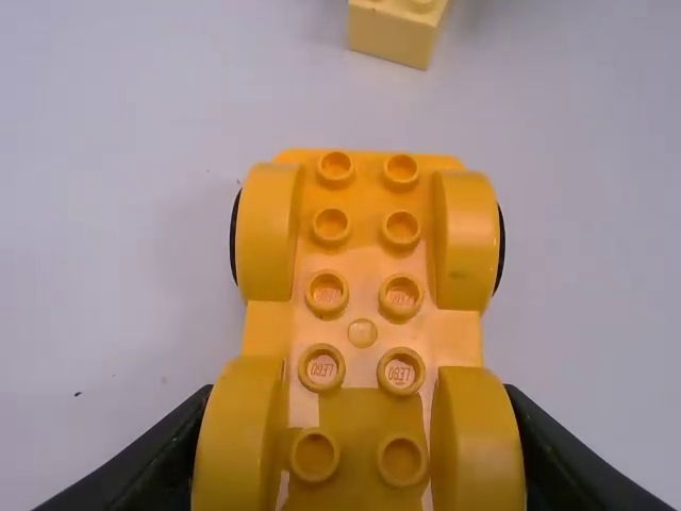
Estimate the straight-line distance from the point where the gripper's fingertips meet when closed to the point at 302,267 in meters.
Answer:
0.034

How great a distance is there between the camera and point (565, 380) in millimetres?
115

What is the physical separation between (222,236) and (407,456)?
8.5 cm

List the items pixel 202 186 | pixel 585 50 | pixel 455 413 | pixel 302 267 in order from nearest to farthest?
1. pixel 455 413
2. pixel 302 267
3. pixel 202 186
4. pixel 585 50

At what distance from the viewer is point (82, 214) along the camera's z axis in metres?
0.133

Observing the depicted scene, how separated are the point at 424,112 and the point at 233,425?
12.4 cm

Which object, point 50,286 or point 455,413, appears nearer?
point 455,413

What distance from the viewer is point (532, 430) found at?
0.237 feet

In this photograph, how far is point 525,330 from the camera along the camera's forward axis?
12.0 centimetres

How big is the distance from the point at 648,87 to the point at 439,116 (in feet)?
0.273

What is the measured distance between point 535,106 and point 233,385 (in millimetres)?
143

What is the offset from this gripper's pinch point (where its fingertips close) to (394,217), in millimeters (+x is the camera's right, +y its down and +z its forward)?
(10, -44, 3)

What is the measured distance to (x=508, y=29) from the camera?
0.169m

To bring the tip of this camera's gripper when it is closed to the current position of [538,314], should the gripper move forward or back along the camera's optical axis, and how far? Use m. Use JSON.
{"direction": "forward", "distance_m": 0.027}

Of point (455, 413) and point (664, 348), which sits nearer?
point (455, 413)

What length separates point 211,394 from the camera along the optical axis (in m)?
0.077

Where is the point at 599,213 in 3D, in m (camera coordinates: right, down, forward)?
(0.082, -0.015, 0.136)

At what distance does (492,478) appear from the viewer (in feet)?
0.221

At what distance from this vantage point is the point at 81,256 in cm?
12.7

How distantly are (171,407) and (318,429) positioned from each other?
53 millimetres

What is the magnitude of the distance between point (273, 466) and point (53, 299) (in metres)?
0.090

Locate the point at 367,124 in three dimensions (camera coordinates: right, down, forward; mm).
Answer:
(6, -48, 148)

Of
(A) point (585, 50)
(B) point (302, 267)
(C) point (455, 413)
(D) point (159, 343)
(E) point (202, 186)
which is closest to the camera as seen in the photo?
(C) point (455, 413)

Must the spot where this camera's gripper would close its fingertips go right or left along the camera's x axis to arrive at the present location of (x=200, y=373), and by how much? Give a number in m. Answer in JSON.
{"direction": "left", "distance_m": 0.042}

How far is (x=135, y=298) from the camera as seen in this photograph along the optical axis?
12.2cm

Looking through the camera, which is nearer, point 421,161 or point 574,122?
point 421,161

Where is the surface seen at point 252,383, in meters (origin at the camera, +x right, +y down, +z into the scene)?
(-0.018, 0.023, 0.078)
